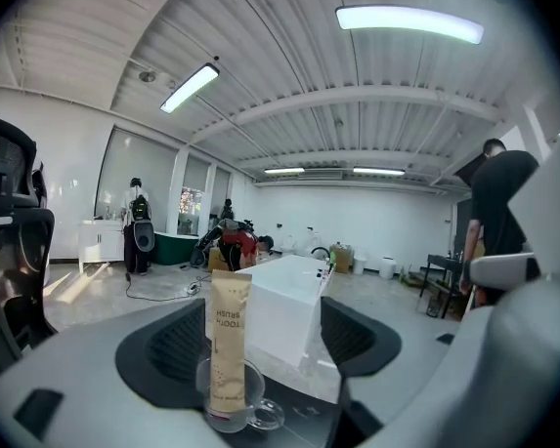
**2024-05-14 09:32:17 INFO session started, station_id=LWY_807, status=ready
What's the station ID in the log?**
LWY_807

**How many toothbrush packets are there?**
Just one.

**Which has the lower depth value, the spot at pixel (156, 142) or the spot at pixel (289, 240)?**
the spot at pixel (156, 142)

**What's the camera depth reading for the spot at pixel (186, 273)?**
2.14 m

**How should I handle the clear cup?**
Grip it gently and keep it upright so that what's inside doesn't tip out.

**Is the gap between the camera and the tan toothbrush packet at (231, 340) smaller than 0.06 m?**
nope

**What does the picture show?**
A gripper's view of a tan packet standing in a clear cup, with a white table and several people in a bright white room behind it.

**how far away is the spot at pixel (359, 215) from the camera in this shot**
4.24 m

